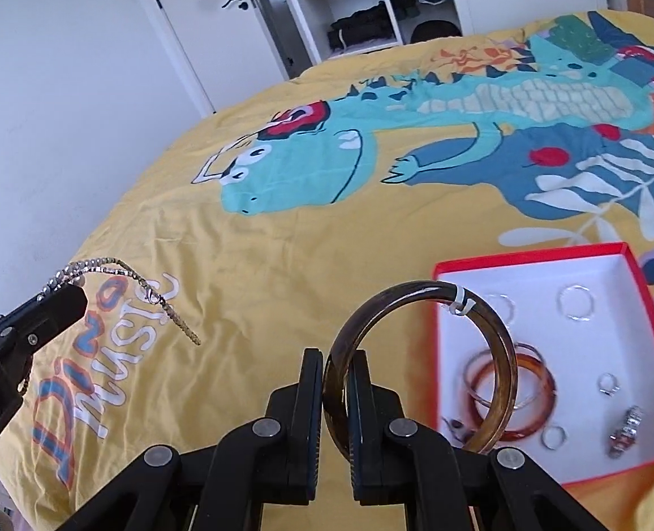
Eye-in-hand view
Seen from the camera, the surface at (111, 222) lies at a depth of 87.5 cm.
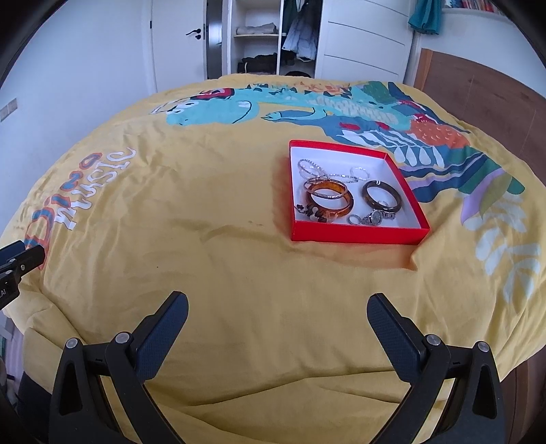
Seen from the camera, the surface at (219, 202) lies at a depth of 30.0 cm.
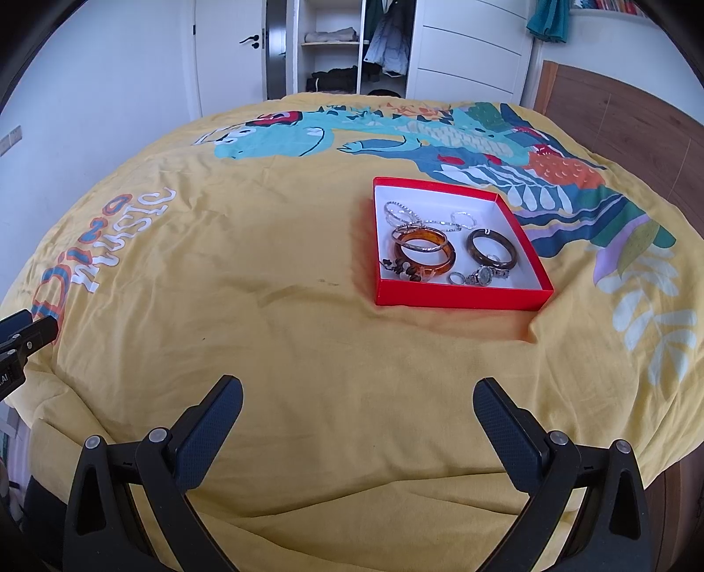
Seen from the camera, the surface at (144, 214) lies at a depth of 36.3 cm.
